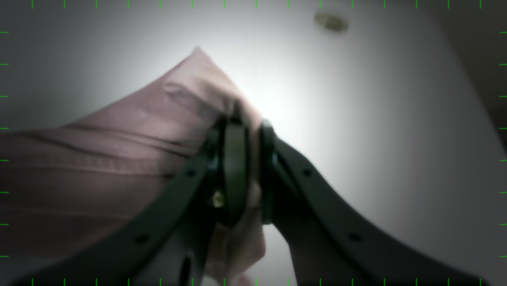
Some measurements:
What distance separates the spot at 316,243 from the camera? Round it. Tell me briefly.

Approximately 3 inches.

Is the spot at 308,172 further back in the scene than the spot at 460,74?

no

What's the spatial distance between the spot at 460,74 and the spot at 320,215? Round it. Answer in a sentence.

My estimate is 21 inches.

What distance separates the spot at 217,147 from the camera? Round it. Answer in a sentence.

It's roughly 4 inches from the lens.

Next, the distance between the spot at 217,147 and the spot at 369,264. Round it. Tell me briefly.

Best guess: 3 inches.

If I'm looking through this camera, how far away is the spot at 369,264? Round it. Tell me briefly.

2 inches or so.

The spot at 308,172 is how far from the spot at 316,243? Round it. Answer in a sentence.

It comes to 1 inch.

